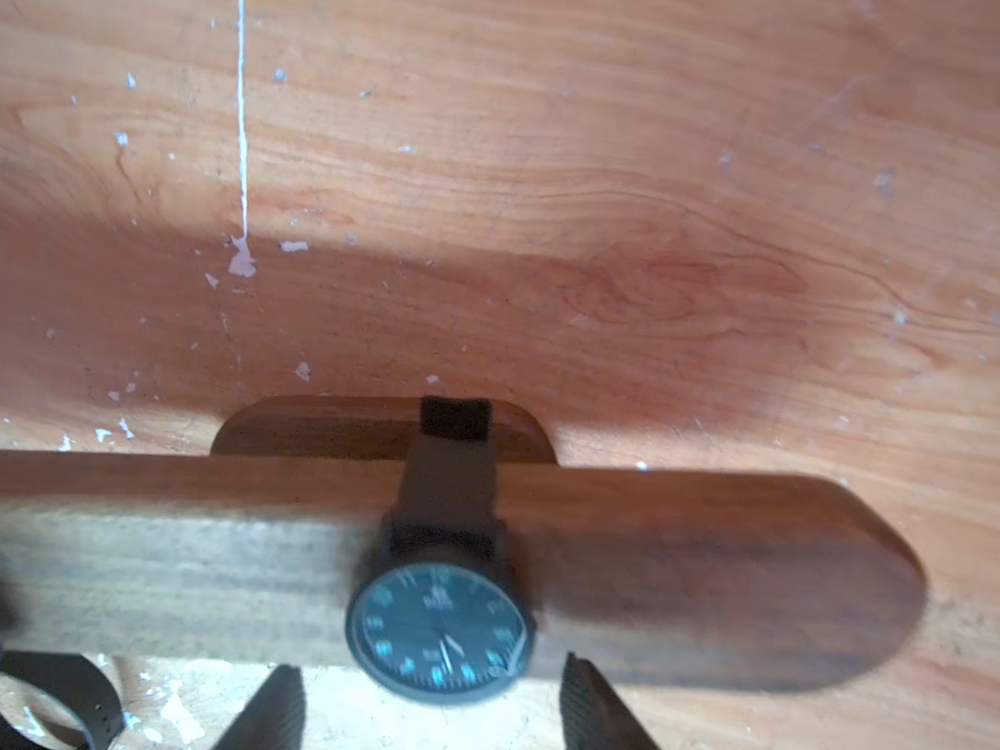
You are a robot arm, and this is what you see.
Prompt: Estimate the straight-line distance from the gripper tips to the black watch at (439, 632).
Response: roughly 10 millimetres

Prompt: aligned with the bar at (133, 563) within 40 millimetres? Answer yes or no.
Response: no

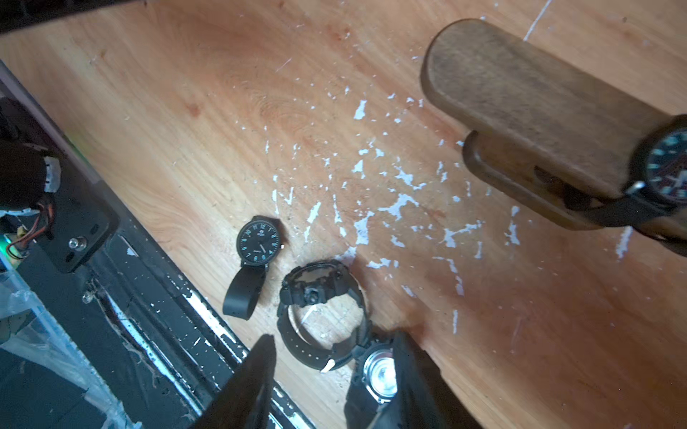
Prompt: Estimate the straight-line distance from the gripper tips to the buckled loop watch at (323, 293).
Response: roughly 73 millimetres

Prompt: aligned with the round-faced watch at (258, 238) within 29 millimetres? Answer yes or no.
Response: no

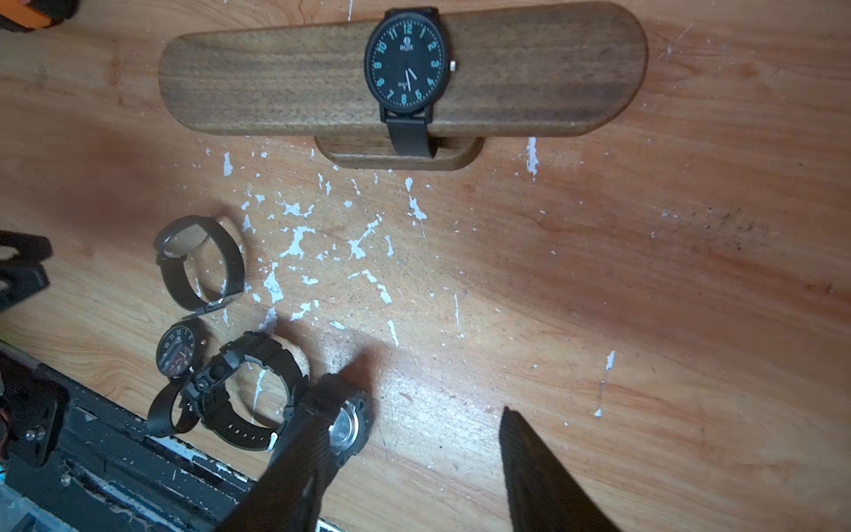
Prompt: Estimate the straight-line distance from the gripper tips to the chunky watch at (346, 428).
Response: roughly 133 millimetres

